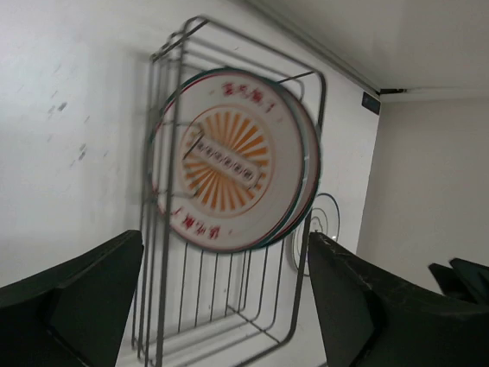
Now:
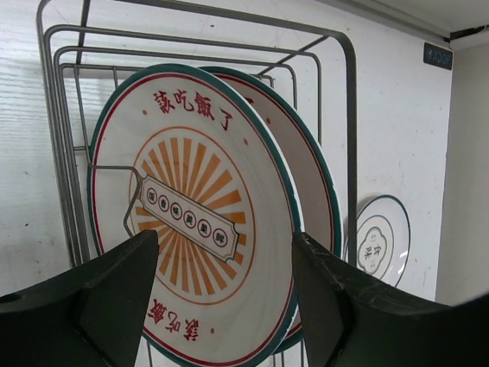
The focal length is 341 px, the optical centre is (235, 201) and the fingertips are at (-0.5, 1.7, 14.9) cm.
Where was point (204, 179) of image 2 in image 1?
[244, 139]
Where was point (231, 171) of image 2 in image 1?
[264, 136]
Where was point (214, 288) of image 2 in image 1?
[236, 206]
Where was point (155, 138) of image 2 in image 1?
[214, 109]
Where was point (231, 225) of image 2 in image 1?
[257, 168]
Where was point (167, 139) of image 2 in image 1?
[222, 111]
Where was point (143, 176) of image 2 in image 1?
[198, 132]
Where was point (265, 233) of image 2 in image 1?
[279, 173]
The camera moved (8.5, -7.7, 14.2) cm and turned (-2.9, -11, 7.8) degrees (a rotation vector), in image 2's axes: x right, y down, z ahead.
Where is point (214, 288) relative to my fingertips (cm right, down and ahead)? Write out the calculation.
Match in image 1: (236, 206)
Lens distortion: small
With the camera's turn undone = (236, 206) rotated by (2.9, 11, -7.8) degrees = (302, 184)
Shift in y = 184 - 288 = -104 px
Pixels from centre = 184 - 201 = -17 px
Depth = (focal length * move down - pixels from centre * move ahead) / shift = (341 * (-7.7) - (-17) * 14.2) / (-104) = (-2625.7 - (-241.4)) / (-104) = -2384.3 / (-104) = 22.9 cm
Right of the camera = (x - centre x) * depth / focal length = (214 - 235) * 22.9 / 341 = -1.4 cm
Down from the camera = (y - centre y) * depth / focal length = (288 - 201) * 22.9 / 341 = 5.8 cm
Offset = (right, down, depth) - fingertips = (-1.4, 5.8, 22.9) - (-0.5, 1.7, 14.9) = (-0.9, 4.1, 8.0) cm
If I closed now, would that point be between the fingertips? no
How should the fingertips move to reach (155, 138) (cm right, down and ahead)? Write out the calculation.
Match in image 1: (214, 109)
Lens distortion: small
With the camera's turn undone = (214, 109) rotated by (2.9, 11, -7.8) degrees = (266, 89)
Shift in x = 266 - 155 = 111 px
Pixels from centre = 266 - 235 = 31 px
Depth = (focal length * move right - pixels from centre * move ahead) / shift = (341 * 8.5 - 31 * 14.2) / 111 = (2898.5 - 440.2) / 111 = 2458.3 / 111 = 22.1 cm
Right of the camera = (x - centre x) * depth / focal length = (155 - 235) * 22.1 / 341 = -5.2 cm
Down from the camera = (y - centre y) * depth / focal length = (138 - 201) * 22.1 / 341 = -4.1 cm
Offset = (right, down, depth) - fingertips = (-5.2, -4.1, 22.1) - (-0.5, 1.7, 14.9) = (-4.7, -5.8, 7.2) cm
If I closed now, would that point be between the fingertips? no
